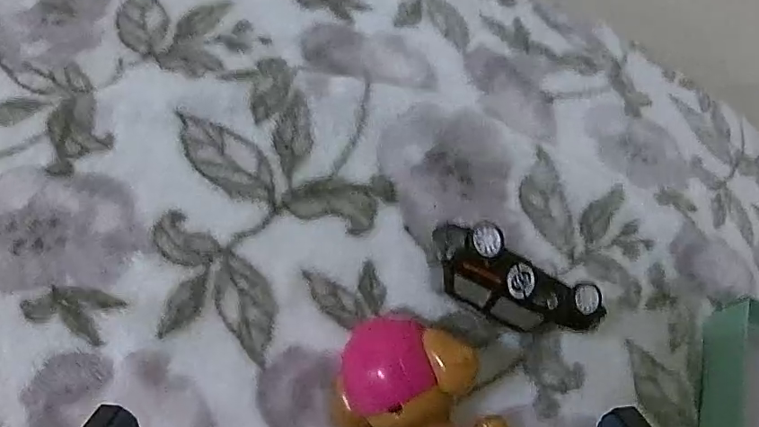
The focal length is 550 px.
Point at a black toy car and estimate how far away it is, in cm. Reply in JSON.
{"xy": [489, 276], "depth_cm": 19.0}
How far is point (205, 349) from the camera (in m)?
0.181
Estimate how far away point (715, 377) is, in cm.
22.0
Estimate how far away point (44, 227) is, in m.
0.181
